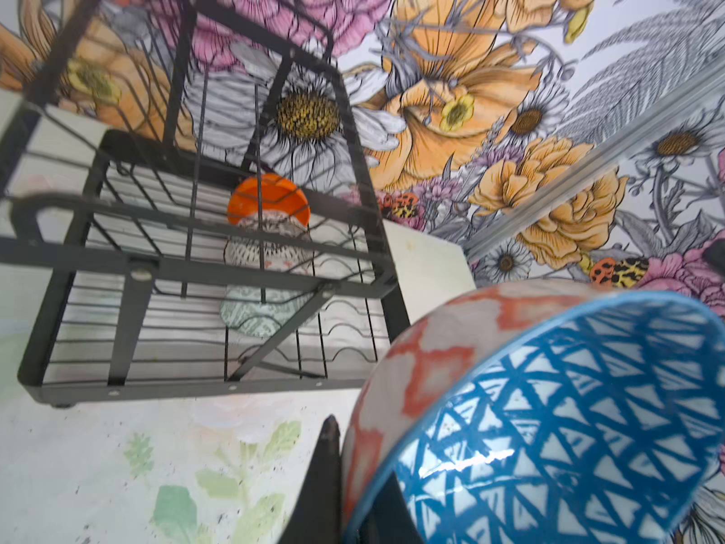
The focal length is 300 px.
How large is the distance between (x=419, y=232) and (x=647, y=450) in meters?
0.661

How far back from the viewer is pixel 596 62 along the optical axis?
0.494 metres

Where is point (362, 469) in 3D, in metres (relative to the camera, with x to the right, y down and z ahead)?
(0.000, 0.039, 0.066)

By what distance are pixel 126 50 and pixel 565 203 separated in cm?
84.2

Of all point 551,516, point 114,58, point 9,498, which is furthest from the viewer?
point 114,58

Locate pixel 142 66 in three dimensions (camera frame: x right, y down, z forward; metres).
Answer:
(-0.295, -0.257, 0.388)

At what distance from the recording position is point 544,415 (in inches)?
4.65

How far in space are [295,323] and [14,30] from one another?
48.6 centimetres

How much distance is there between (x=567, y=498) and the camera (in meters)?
0.116

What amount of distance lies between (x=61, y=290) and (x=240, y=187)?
0.668ft

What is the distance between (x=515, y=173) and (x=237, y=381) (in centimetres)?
66.1

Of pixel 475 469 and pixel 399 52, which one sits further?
pixel 399 52

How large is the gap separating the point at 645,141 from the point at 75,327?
0.929 meters

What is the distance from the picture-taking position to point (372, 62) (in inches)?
17.07

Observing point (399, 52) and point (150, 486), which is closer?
point (150, 486)

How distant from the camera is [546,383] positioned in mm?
115

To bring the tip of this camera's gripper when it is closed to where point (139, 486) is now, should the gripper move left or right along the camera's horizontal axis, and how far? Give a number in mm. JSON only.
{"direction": "left", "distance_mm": 198}

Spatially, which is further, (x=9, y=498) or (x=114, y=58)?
(x=114, y=58)

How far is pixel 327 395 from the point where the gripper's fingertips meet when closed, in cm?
34.1

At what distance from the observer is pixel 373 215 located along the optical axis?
9.47 inches

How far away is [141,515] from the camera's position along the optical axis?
26.7 cm

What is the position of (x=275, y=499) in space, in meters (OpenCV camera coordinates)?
(-0.094, 0.226, 0.330)

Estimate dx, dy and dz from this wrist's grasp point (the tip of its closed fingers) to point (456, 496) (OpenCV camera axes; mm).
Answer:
(40, 31, 23)

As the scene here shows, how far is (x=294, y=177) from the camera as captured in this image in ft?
1.895

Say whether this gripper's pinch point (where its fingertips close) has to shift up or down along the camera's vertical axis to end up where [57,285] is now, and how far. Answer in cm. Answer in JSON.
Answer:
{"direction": "up", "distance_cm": 3.6}

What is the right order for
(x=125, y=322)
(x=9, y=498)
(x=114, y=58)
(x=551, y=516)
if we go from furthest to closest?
(x=114, y=58) > (x=9, y=498) > (x=125, y=322) > (x=551, y=516)

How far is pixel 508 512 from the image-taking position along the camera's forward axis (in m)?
0.119
